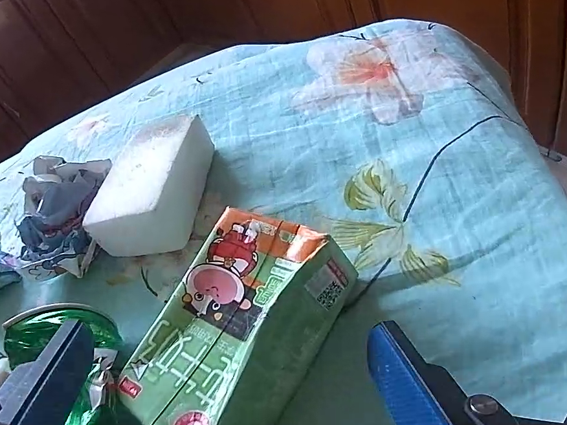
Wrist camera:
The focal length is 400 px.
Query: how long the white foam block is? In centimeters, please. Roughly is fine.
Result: roughly 8 cm
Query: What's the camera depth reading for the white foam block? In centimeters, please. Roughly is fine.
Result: roughly 16 cm
